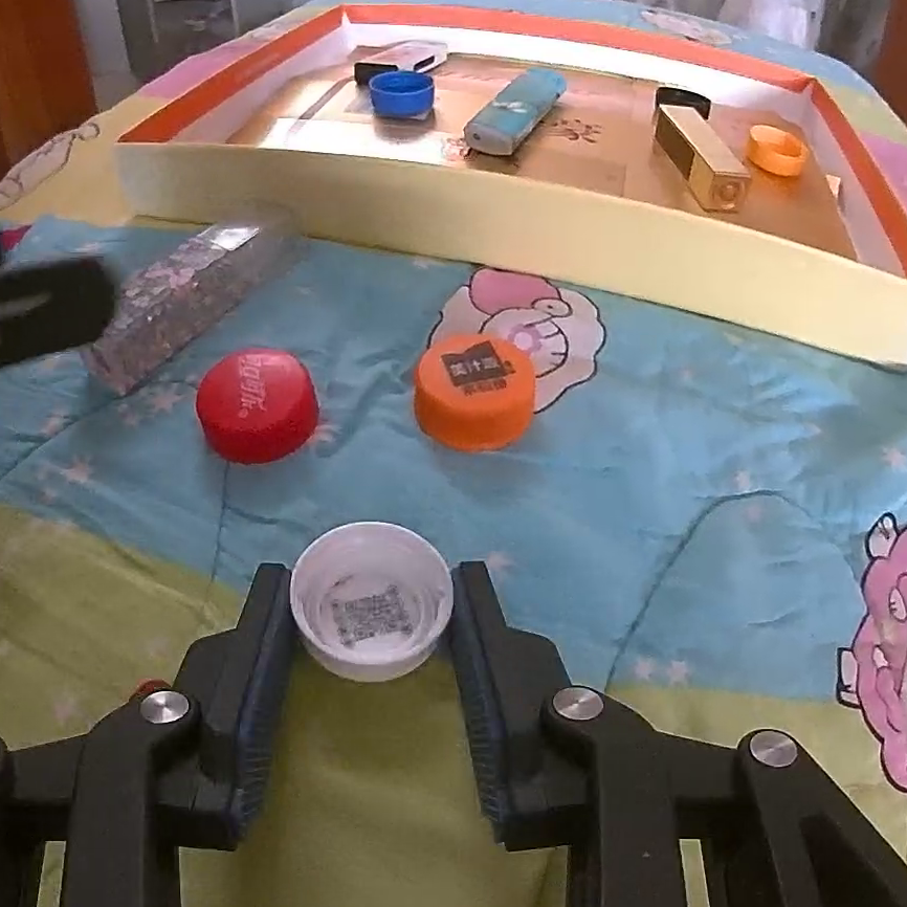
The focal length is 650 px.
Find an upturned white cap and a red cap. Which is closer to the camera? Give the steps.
Upturned white cap: pixel (371, 621), depth ~ 11.4 cm
Red cap: pixel (256, 403), depth ~ 15.4 cm
Depths: 11.4 < 15.4
Answer: upturned white cap
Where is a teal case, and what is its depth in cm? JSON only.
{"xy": [515, 113], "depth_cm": 25.1}
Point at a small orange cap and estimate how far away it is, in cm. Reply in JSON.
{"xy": [777, 152], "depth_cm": 24.1}
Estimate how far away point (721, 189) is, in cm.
21.6
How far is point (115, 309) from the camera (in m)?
0.127
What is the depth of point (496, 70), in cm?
33.3
